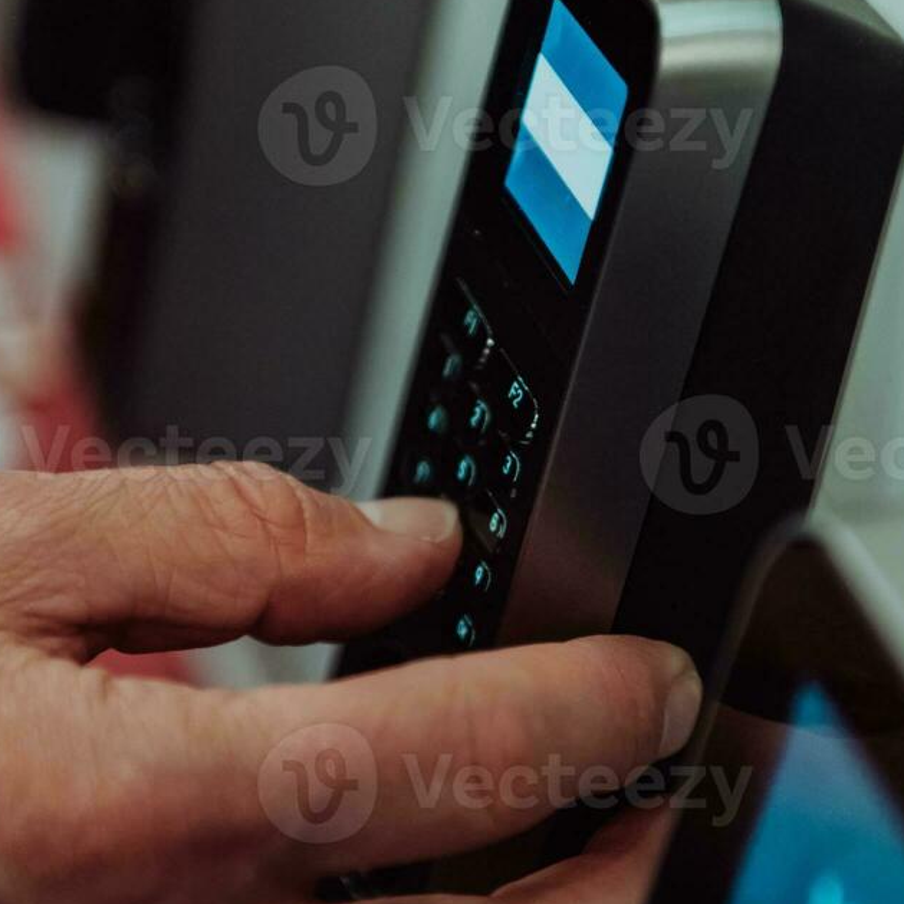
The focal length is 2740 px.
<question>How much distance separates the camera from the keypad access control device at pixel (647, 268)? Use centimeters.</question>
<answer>Roughly 43.4 cm from the viewpoint.</answer>
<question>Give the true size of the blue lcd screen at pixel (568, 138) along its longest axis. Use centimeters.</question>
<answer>My estimate is 4.5 cm.</answer>
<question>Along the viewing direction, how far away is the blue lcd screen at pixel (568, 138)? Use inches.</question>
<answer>I'd estimate 18.0 in.</answer>
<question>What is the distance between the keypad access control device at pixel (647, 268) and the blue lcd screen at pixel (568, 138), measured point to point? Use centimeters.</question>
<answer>About 3.4 cm.</answer>
